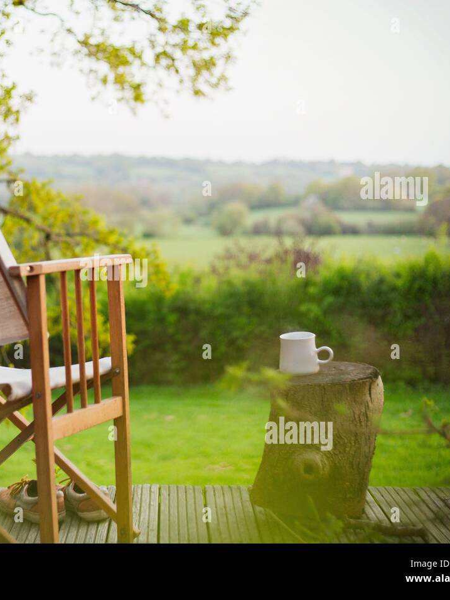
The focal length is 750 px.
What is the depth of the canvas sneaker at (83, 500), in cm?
251.6
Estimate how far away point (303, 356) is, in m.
2.55
